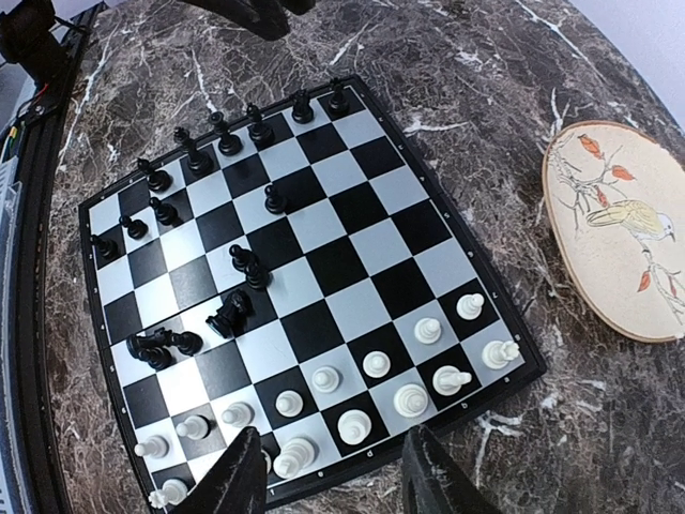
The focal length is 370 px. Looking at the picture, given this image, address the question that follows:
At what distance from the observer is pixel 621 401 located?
19.8 cm

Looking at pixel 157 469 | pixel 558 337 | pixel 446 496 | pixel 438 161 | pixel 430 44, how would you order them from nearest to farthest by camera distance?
pixel 446 496
pixel 157 469
pixel 558 337
pixel 438 161
pixel 430 44

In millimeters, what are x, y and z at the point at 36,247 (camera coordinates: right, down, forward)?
(-298, -10, 287)

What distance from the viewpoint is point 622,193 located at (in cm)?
24.5

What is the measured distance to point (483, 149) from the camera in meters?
0.279

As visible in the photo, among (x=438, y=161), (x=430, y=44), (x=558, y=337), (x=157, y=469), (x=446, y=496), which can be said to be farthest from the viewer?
(x=430, y=44)

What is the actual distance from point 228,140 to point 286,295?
0.130 metres

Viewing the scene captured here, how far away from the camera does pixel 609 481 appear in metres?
0.178

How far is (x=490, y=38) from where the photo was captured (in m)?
0.332

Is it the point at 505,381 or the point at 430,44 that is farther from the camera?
the point at 430,44

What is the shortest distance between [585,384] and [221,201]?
29.8 cm

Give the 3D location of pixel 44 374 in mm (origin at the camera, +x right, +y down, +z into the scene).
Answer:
(-251, 101, 241)

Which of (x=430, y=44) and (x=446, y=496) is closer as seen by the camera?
(x=446, y=496)

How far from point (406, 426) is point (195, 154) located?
240 millimetres

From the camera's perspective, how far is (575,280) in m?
0.209

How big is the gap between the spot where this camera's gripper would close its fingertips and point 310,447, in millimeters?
116

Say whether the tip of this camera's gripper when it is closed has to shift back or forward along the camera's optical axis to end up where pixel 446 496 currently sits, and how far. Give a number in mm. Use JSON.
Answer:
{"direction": "back", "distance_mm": 34}

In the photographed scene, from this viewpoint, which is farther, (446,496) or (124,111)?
(124,111)

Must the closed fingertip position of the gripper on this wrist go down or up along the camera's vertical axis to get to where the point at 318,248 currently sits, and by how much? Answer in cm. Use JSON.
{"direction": "up", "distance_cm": 5.8}

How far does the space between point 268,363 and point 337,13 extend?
0.381m

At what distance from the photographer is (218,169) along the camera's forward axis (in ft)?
0.893

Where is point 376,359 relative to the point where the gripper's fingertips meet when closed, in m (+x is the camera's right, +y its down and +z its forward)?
(0.025, 0.007, 0.113)

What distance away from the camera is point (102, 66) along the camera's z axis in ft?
1.249

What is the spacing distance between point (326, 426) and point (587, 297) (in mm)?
188

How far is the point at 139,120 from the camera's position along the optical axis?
32.8 cm

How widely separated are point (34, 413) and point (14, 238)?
188 millimetres

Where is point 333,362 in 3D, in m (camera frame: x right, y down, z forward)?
(0.001, 0.063, 0.215)
